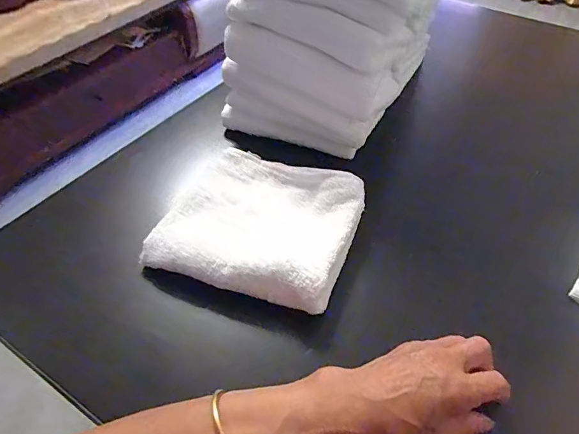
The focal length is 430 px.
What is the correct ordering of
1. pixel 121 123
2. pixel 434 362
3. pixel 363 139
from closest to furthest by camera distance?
pixel 434 362 → pixel 363 139 → pixel 121 123

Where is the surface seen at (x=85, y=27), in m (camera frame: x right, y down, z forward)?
(-0.728, -0.679, 1.558)

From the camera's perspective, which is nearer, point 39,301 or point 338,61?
point 338,61

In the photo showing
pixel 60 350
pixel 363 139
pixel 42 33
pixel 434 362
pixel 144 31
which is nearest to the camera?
pixel 434 362

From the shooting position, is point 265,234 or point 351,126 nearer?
point 265,234

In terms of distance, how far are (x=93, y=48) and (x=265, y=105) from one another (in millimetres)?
1484

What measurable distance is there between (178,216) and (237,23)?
0.237 meters

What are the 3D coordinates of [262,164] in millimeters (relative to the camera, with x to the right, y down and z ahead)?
(-31, -61, 497)

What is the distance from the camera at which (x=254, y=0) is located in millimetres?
489

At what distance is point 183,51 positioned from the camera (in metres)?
2.143

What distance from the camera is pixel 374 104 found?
493mm

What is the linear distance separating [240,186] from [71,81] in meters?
1.557

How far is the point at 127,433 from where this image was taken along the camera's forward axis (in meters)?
0.297

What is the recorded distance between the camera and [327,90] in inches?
20.37

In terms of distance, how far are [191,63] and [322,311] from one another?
2107 millimetres

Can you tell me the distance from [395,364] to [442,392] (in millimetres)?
39

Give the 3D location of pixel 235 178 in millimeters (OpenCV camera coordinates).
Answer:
(-61, -44, 490)

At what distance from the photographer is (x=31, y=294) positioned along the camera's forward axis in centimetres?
69.7

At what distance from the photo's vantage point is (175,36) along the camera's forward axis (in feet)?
6.777

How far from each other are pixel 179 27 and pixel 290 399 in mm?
2095

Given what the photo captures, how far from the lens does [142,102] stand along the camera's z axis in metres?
2.129

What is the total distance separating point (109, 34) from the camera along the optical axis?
5.821 ft

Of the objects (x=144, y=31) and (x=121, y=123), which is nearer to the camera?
(x=144, y=31)
